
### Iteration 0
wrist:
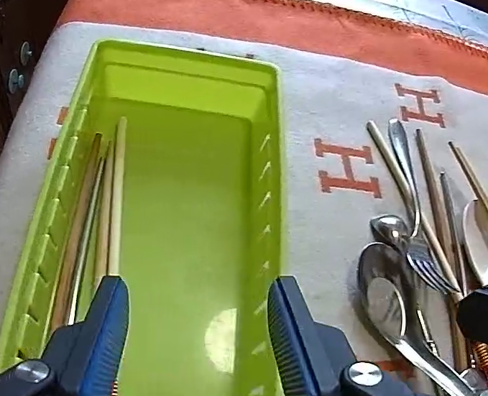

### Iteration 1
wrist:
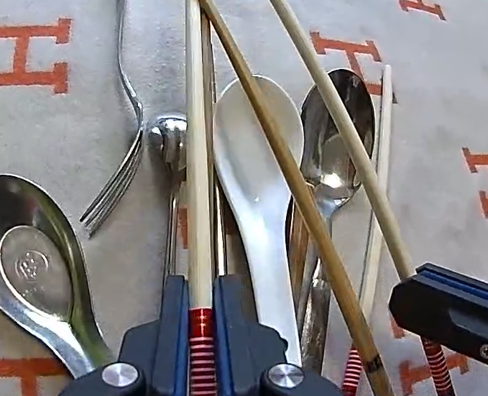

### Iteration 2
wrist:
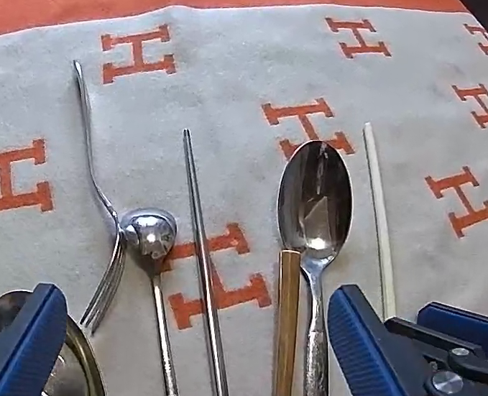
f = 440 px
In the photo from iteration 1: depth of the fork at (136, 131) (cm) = 18.0
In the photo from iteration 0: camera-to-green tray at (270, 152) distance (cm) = 24.6
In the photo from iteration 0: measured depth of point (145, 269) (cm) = 22.9
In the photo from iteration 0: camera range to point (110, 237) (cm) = 22.9
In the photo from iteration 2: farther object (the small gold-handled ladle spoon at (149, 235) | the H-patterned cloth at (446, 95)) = H-patterned cloth
